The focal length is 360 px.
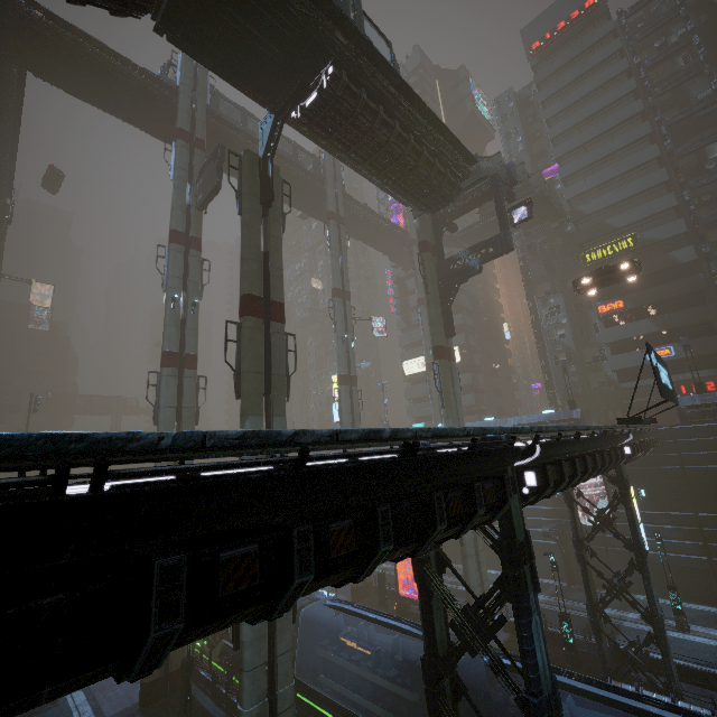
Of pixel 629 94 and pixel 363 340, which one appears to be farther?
pixel 363 340

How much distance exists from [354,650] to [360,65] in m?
26.3

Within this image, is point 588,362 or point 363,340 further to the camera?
point 363,340

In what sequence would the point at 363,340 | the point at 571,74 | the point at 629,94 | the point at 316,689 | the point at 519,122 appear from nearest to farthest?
the point at 316,689
the point at 629,94
the point at 571,74
the point at 519,122
the point at 363,340

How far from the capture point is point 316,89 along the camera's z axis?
16859 millimetres

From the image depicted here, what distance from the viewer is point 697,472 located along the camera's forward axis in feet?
83.3

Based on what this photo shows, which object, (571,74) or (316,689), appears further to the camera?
(571,74)

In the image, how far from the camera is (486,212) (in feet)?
123

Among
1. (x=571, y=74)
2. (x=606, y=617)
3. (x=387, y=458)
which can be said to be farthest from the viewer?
(x=571, y=74)

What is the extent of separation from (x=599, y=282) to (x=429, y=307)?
43.7 ft

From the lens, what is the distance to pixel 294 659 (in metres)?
17.9

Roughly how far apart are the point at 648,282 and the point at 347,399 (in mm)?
32974

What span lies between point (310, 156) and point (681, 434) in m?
43.3

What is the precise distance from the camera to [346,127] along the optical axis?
18172mm

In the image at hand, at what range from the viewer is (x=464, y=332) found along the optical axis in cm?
5409

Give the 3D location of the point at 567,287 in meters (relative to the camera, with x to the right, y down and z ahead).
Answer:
(25.94, -8.83, 44.50)

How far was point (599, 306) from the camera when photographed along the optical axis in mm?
39188

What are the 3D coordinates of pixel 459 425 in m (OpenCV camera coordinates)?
(7.46, 4.90, 26.38)

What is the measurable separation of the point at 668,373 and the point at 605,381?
26.9 m

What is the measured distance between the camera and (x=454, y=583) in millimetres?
31953

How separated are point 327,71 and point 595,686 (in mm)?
24658

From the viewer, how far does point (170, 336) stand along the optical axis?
2361cm

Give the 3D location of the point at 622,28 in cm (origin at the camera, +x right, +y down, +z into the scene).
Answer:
(3107, -3885, 4222)
